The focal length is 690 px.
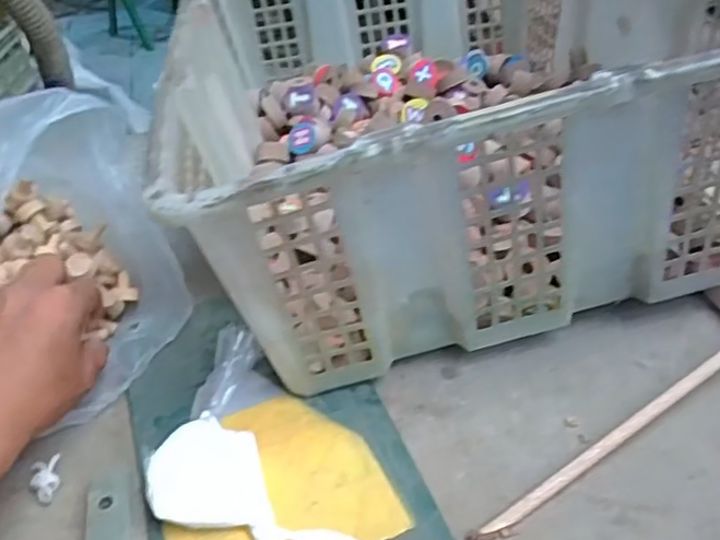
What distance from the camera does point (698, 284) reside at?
424 millimetres

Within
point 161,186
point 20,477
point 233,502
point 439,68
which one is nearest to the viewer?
point 161,186

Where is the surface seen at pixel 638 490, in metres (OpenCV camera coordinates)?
(0.146, 0.115, 0.354)

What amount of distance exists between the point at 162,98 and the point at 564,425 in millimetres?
297

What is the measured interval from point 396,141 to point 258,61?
450mm

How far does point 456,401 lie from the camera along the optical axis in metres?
0.417

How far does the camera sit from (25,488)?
0.404m

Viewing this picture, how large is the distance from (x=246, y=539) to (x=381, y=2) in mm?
547

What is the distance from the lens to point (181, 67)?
43.8cm

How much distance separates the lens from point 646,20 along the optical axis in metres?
0.494

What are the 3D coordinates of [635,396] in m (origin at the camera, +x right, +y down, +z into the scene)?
(0.164, 0.075, 0.401)

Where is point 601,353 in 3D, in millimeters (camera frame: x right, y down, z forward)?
(154, 53, 431)

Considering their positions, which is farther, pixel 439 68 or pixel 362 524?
pixel 439 68

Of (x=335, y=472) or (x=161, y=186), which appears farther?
(x=335, y=472)

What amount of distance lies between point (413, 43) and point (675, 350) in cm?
44.7

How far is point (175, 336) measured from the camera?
47.8 cm

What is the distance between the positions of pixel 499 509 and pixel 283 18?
535mm

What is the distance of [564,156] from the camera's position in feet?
1.128

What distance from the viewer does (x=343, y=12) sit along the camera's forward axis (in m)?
0.703

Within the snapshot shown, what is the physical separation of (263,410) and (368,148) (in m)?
0.190

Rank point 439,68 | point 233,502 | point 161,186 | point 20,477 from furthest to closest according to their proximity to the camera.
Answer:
1. point 439,68
2. point 20,477
3. point 233,502
4. point 161,186

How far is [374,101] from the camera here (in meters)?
0.645

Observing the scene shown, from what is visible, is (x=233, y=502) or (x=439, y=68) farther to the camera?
(x=439, y=68)
